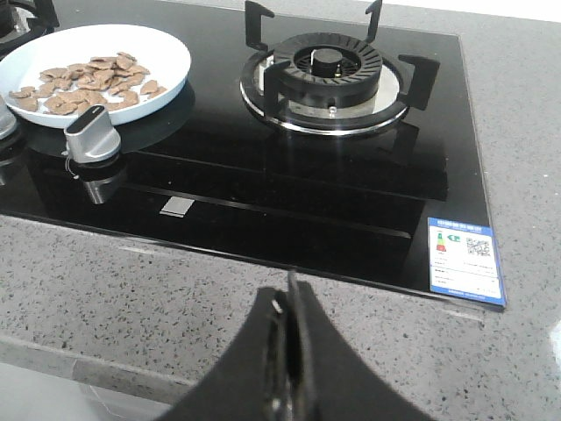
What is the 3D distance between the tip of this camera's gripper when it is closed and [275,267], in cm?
17.7

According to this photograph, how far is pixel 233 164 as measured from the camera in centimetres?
36.2

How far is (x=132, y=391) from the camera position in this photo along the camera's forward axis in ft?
0.775

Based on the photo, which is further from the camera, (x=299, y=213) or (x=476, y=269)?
(x=299, y=213)

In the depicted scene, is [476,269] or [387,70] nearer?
[476,269]

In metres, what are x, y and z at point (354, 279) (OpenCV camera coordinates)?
(0.051, 0.052, 0.285)

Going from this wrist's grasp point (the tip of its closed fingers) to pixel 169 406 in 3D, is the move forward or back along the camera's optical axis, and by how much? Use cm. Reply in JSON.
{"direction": "forward", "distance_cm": 11.6}

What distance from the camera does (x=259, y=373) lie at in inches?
2.90

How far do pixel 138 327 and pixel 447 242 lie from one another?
21.4cm

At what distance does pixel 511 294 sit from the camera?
287mm

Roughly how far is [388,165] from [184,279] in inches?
7.65

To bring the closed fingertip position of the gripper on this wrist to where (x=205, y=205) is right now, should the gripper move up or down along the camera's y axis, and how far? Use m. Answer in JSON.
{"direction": "up", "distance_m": 0.028}

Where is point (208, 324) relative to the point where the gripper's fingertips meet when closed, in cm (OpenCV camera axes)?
(-4.5, 4.3, 14.7)

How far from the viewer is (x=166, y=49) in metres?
0.474

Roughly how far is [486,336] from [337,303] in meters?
0.091

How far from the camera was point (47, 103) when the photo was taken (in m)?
0.406

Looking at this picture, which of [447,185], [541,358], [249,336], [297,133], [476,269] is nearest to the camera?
[249,336]

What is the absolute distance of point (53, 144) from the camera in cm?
37.6

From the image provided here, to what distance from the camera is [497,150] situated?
39.9 centimetres

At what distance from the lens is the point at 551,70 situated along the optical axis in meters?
0.517

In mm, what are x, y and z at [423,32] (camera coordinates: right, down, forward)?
(194, -223, 578)

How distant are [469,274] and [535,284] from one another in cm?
4.7

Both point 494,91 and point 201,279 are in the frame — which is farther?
point 494,91

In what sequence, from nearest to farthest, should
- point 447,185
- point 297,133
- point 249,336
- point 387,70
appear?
point 249,336
point 447,185
point 297,133
point 387,70

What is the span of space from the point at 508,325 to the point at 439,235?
7.3 centimetres

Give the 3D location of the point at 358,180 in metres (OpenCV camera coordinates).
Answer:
(0.067, -0.016, 0.354)

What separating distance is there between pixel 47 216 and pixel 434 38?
0.499 m
